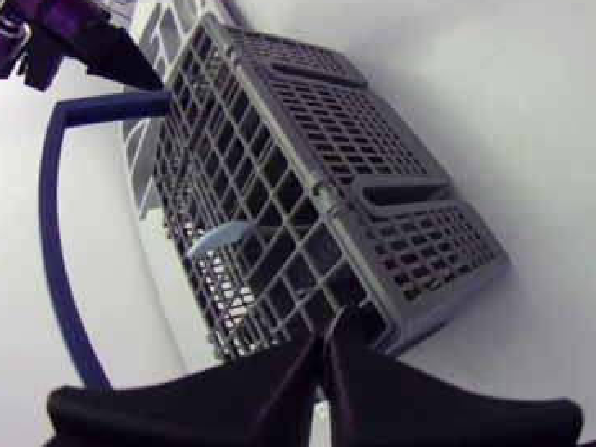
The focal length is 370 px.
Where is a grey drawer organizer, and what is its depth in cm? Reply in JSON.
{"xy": [292, 156], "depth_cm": 14.8}
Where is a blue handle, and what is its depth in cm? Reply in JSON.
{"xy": [139, 105], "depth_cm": 22.3}
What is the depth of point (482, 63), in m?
0.195
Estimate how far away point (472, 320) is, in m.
0.228
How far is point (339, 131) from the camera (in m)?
0.187
